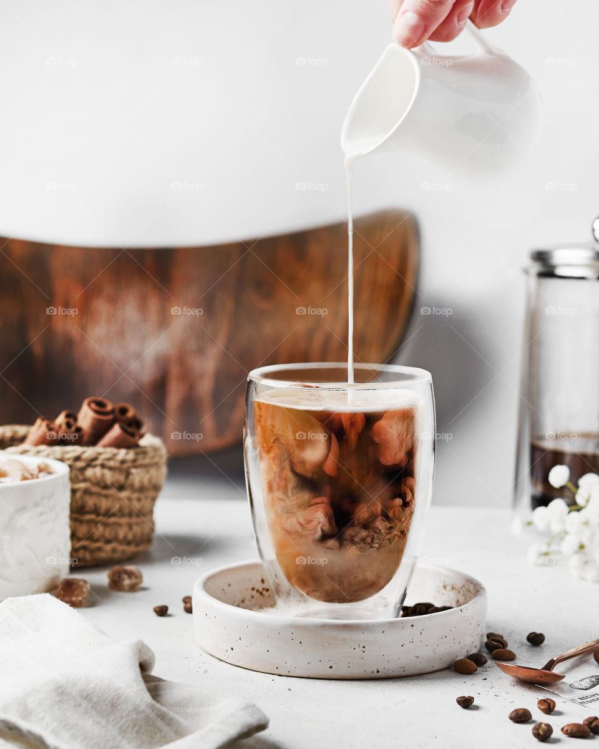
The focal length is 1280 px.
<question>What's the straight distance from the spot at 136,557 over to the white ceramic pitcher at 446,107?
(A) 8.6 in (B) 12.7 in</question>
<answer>B</answer>
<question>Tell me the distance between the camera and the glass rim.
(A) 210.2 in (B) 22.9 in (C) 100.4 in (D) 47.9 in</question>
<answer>B</answer>
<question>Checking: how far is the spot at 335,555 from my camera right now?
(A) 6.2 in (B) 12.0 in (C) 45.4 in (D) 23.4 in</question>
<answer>D</answer>
